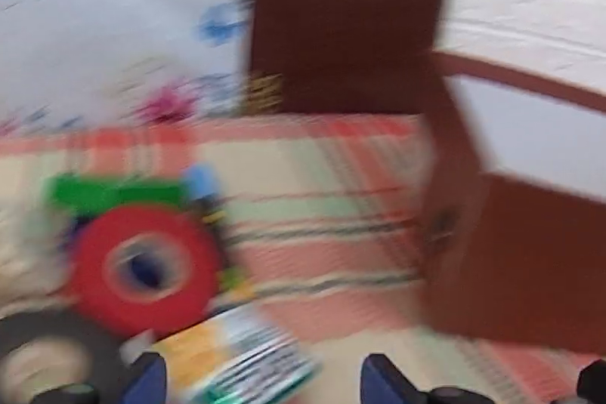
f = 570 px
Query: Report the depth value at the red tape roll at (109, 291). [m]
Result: 0.252
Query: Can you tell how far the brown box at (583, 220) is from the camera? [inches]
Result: 9.1
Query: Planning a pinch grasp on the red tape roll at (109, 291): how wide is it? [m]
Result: 0.071
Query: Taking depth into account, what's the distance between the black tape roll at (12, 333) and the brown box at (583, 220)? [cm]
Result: 26.5
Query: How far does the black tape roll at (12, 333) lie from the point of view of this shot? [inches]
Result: 9.1
